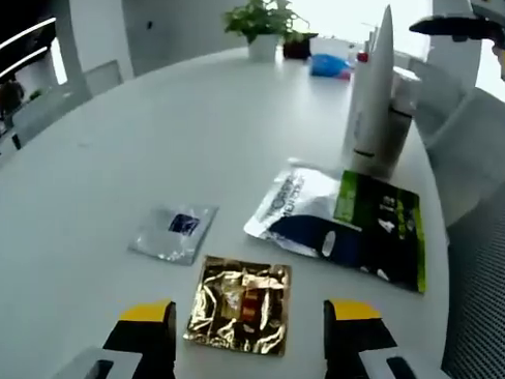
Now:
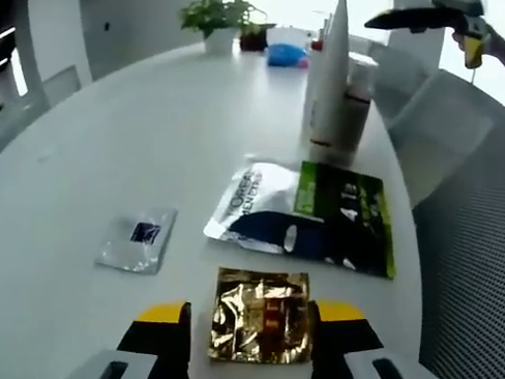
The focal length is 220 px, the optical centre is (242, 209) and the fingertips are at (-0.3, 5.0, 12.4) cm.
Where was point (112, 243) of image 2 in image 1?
[148, 231]
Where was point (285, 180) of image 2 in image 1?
[326, 187]
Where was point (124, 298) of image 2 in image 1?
[155, 285]
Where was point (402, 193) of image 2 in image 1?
[436, 210]
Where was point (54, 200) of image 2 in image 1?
[91, 185]
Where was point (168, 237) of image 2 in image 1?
[206, 231]
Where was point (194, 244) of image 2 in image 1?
[232, 240]
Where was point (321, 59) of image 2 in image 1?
[366, 71]
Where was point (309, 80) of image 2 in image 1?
[354, 91]
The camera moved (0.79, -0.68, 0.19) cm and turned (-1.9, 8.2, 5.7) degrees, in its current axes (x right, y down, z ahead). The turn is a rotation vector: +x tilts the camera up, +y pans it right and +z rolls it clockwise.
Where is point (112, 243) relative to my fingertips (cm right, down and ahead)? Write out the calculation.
Same point in image 1: (148, 231)
Lens distortion: too large to triangulate
Depth ~ 16.7 cm
Right of the camera ~ -11.4 cm
Down from the camera ~ 3.0 cm
Offset = (right, down, depth) - fingertips = (-11.4, 3.0, 16.7) - (-0.3, 5.0, 12.4) = (-11.1, -2.0, 4.3) cm
Between the fingers? no
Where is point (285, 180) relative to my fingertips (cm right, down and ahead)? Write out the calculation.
Same point in image 1: (326, 187)
Lens distortion: small
With the camera's turn undone = (326, 187) rotated by (1.9, -8.2, -5.7) degrees = (289, 174)
Disparity in y = 174 - 180 = -6 px, too small to triangulate
Depth ~ 20.7 cm
Right of the camera = (x - centre x) * depth / focal length = (285 - 242) * 20.7 / 220 = 4.0 cm
Down from the camera = (y - centre y) * depth / focal length = (180 - 209) * 20.7 / 220 = -2.7 cm
Offset = (right, down, depth) - fingertips = (4.0, -2.7, 20.7) - (-0.3, 5.0, 12.4) = (4.3, -7.7, 8.3) cm
Between the fingers? no
